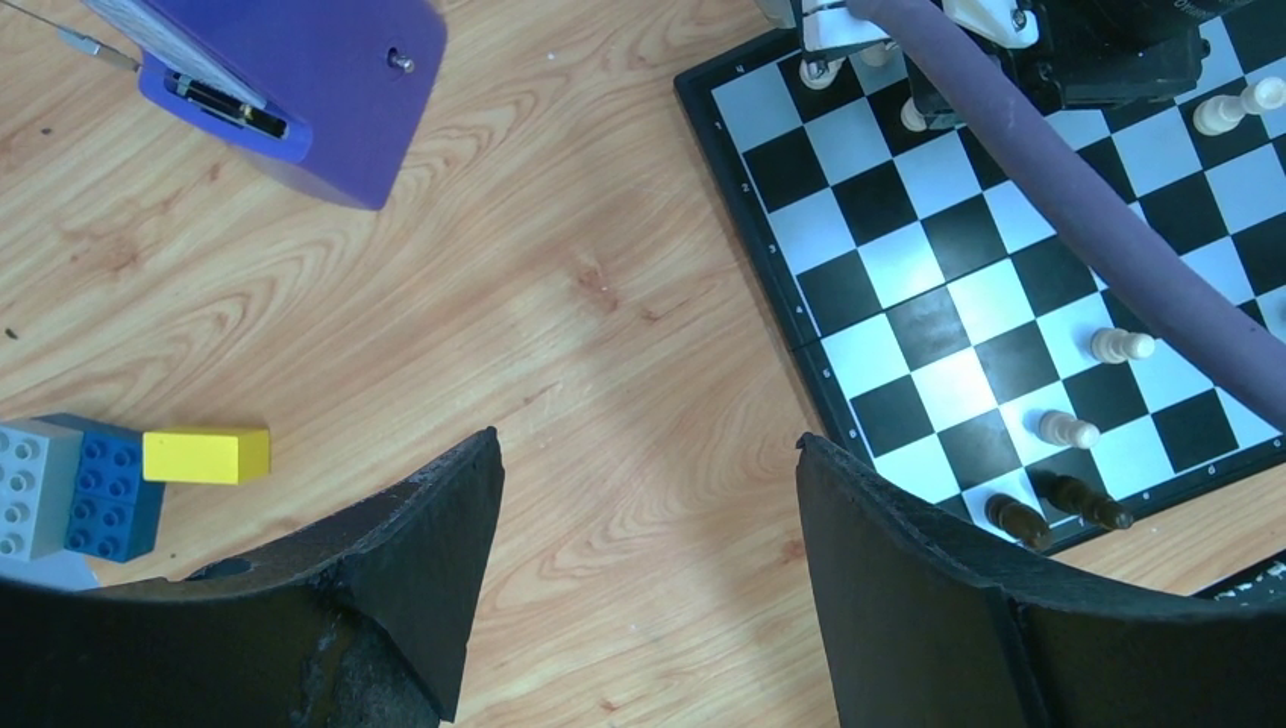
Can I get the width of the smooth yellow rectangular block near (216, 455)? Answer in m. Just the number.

0.028

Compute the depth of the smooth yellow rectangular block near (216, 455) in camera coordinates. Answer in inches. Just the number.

12.8

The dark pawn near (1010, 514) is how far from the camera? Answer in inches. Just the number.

11.6

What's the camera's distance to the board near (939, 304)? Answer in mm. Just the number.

310

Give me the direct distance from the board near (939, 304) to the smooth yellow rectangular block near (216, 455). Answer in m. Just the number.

0.362

